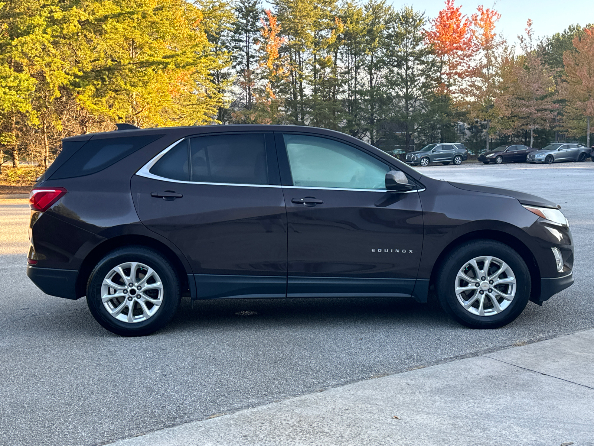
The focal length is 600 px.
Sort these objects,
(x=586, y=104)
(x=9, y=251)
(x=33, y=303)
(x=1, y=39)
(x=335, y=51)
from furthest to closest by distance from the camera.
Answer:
(x=335, y=51) → (x=586, y=104) → (x=1, y=39) → (x=9, y=251) → (x=33, y=303)

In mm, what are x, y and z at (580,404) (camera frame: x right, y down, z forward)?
(1690, 1078, 3559)

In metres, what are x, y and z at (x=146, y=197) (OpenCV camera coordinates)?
(-1.28, -0.21, 5.06)

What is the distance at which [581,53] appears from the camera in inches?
2024

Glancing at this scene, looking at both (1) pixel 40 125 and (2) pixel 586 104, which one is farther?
(2) pixel 586 104

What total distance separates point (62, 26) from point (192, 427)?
70.6 feet

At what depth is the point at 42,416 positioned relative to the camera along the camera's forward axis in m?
3.50

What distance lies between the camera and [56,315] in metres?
5.86

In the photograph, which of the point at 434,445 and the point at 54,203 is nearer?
the point at 434,445

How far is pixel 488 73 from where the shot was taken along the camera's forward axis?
52781 millimetres

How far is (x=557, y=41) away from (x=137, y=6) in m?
64.0

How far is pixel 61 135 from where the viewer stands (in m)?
26.3

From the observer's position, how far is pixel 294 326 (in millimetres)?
5359

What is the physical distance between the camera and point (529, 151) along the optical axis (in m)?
45.5

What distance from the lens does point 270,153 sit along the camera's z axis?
524 centimetres

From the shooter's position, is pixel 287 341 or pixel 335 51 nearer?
pixel 287 341

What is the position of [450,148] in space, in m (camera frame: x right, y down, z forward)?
(11.98, -5.84, 46.66)

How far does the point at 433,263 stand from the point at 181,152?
2395mm

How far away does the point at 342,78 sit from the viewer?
59250 mm

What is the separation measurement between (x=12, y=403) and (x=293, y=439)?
1.83 metres

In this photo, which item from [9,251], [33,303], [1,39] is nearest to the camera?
[33,303]

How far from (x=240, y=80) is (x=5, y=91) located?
43.2 meters

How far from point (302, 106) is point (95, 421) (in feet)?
178
